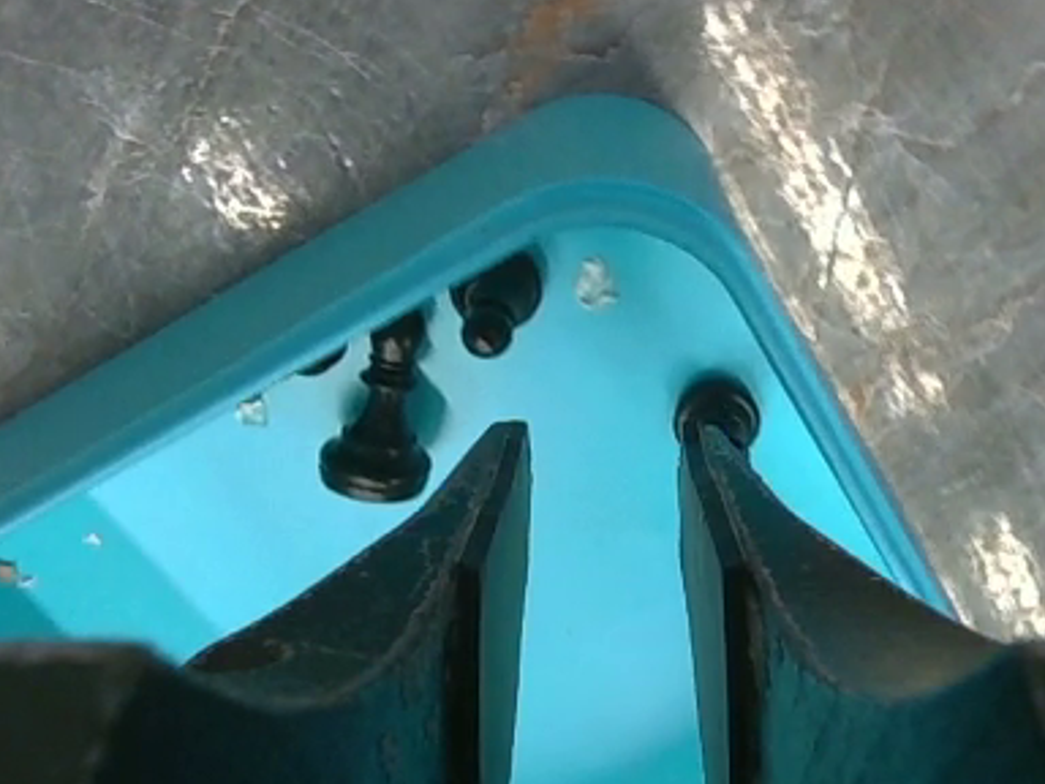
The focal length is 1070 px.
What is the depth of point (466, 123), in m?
0.176
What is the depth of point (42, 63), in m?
0.171
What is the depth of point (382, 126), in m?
0.176
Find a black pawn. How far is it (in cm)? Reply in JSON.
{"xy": [502, 295], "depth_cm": 17.7}
